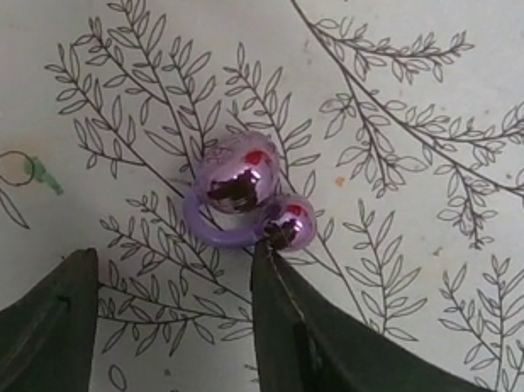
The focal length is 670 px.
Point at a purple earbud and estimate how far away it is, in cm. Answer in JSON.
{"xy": [238, 179], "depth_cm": 14.2}
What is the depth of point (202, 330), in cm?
15.9
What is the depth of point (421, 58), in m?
0.142
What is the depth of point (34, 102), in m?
0.142
